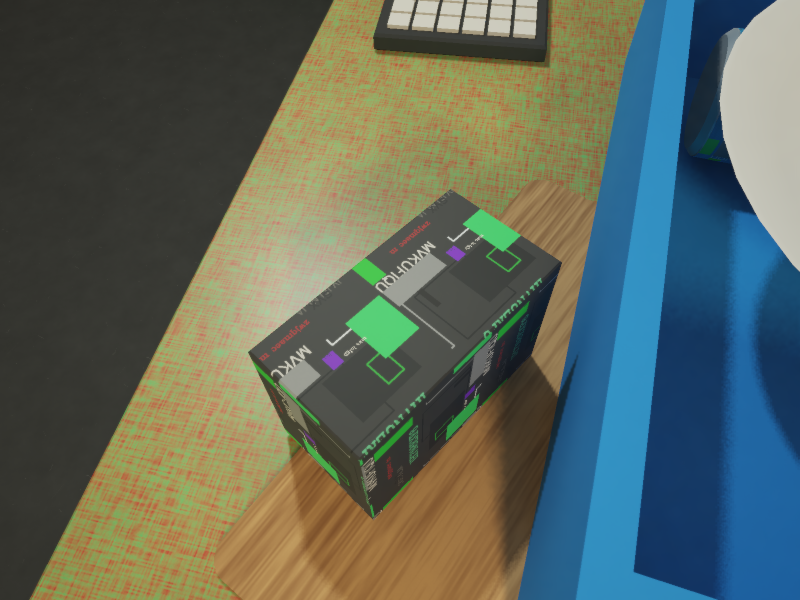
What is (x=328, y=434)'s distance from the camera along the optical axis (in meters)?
0.212

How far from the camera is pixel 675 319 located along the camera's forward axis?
1.044 ft

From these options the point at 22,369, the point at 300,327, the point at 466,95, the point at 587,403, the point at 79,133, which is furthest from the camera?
the point at 79,133

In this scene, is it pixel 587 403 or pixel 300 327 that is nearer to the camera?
pixel 587 403

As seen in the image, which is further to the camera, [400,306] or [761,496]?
[761,496]

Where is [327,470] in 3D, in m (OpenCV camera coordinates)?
(-0.033, 0.077, 0.272)

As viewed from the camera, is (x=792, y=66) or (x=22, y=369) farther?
(x=22, y=369)

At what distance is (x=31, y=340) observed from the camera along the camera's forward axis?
1.108 metres

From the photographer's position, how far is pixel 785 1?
0.296 meters

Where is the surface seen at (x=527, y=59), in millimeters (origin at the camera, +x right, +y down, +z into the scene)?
(96, -180, 450)

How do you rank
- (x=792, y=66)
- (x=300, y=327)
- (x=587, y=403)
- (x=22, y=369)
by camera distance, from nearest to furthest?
(x=587, y=403), (x=300, y=327), (x=792, y=66), (x=22, y=369)

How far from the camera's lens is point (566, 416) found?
0.806 feet

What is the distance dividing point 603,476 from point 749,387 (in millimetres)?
184

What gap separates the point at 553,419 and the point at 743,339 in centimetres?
11.1

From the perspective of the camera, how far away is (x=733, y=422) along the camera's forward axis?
0.286 metres

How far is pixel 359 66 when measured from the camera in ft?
1.490

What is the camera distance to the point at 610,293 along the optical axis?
0.699 feet

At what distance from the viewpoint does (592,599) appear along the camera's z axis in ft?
0.459

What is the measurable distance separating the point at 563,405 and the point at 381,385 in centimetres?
9.5

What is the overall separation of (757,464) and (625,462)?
16.0 cm

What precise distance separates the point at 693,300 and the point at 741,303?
25 millimetres

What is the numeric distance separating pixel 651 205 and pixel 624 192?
4.3 cm

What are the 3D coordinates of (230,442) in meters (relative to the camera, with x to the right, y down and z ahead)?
(-0.082, 0.069, 0.291)
